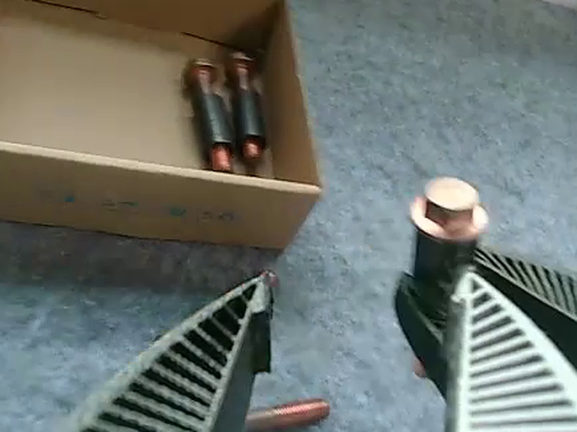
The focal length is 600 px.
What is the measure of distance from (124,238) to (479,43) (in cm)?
35.6

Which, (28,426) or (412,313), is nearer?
(412,313)

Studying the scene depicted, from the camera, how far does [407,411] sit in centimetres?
28.0

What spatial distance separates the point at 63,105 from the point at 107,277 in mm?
99

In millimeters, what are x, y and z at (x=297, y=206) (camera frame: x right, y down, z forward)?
(4, -4, 276)

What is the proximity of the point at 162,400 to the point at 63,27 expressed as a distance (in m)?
0.30

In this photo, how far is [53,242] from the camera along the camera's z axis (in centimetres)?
26.7

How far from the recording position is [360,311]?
302 millimetres

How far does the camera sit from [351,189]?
348mm

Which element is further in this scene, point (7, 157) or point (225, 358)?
point (7, 157)

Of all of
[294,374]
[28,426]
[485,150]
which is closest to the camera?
[28,426]

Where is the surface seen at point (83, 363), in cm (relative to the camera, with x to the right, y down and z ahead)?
(-8.2, 5.9, 24.4)

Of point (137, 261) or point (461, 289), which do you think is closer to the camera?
point (461, 289)

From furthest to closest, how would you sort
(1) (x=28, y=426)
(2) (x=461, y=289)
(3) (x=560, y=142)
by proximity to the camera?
(3) (x=560, y=142), (1) (x=28, y=426), (2) (x=461, y=289)

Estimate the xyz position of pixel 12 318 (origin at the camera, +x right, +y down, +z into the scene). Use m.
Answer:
(-0.109, 0.041, 0.244)

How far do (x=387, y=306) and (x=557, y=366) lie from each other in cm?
22.0

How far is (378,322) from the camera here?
11.91 inches

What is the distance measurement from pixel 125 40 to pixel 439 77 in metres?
0.23

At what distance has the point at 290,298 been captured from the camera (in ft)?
0.96

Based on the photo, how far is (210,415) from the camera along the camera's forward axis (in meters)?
0.09

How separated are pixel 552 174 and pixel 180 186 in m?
0.29

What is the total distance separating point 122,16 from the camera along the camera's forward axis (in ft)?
1.16

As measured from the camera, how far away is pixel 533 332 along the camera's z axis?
0.10 meters
